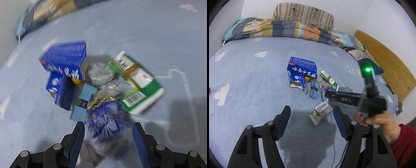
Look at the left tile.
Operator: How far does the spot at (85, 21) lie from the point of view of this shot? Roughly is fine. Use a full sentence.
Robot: As far as I can tell, the spot at (85, 21) is 424 millimetres from the camera.
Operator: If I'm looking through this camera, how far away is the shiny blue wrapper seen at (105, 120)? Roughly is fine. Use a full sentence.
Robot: Seen from the camera, the shiny blue wrapper seen at (105, 120) lies at a depth of 129 millimetres.
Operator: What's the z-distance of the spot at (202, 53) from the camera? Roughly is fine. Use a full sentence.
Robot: The photo places the spot at (202, 53) at a depth of 172 millimetres.
